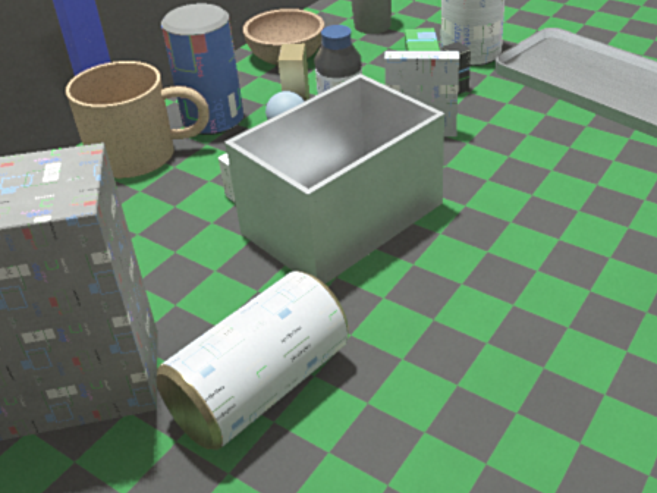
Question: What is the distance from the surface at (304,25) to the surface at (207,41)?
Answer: 23.9 centimeters

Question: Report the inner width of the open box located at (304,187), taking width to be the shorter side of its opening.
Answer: 9.5 centimeters

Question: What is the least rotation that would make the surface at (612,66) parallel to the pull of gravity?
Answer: 89 degrees

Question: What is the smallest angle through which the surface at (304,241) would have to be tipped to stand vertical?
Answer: 0 degrees

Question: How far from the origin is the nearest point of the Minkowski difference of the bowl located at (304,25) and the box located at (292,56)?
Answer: 5.7 centimeters

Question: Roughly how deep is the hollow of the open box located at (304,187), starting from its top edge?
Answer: 9.3 centimeters

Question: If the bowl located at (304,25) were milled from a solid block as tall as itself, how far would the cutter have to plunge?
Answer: 3.5 centimeters

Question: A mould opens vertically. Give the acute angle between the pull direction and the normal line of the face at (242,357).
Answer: 29 degrees

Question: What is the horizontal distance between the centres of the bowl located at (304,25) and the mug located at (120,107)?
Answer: 24.9 centimeters

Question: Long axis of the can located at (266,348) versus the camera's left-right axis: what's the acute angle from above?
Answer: 45 degrees

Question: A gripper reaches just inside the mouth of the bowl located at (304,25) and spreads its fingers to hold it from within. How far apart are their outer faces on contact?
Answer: 8.8 centimeters

